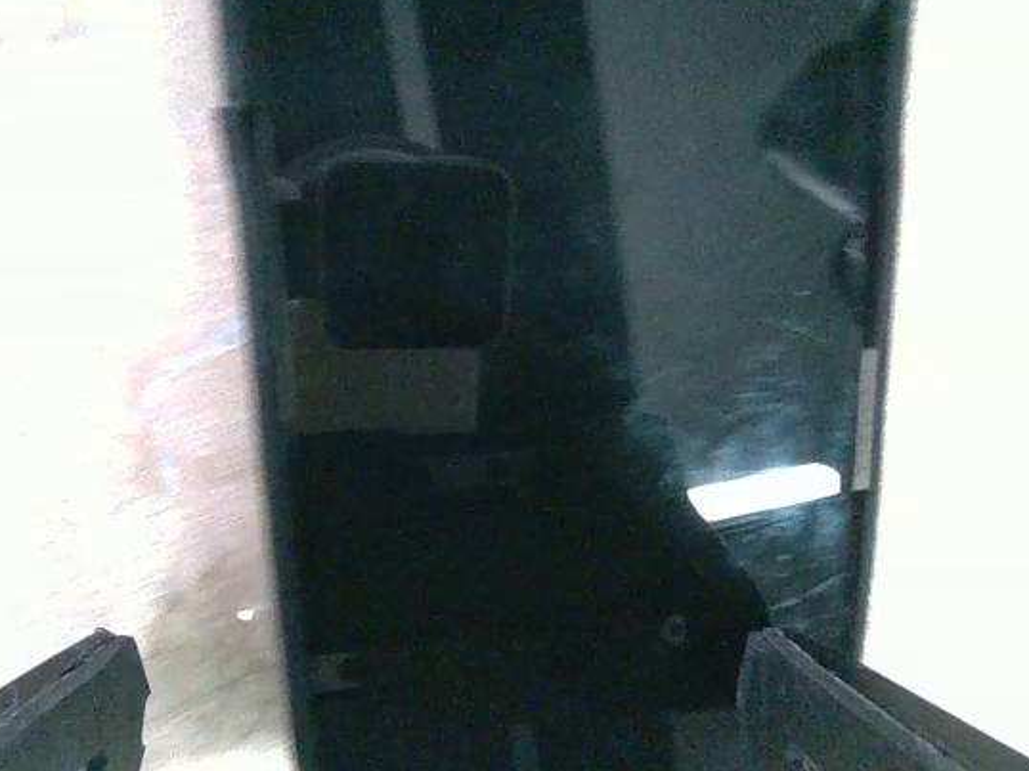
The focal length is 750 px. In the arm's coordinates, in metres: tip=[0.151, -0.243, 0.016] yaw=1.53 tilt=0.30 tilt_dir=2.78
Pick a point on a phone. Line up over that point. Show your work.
Phone: at (567, 194)
Where the gripper would land: (435, 643)
Error right in the image ≈ 0.017 m
Error up in the image ≈ 0.061 m
Image right, in the arm's axes = (cos(yaw), sin(yaw)) = (cos(1.53), sin(1.53)) = (0.041, 0.999)
Image up, in the arm's axes = (-sin(yaw), cos(yaw)) = (-0.999, 0.041)
Move = error right × image right + error up × image up = 0.017 × (0.041, 0.999) + 0.061 × (-0.999, 0.041) = (-0.060, 0.019) m
New position = tip + move = (0.151, -0.243) + (-0.060, 0.019) = (0.091, -0.224) m
Length of the move = √((-0.060)² + 0.019²) = 0.063 m
Lined up before the move (within 0.02 m)? 0.063 ≥ 0.02, so no
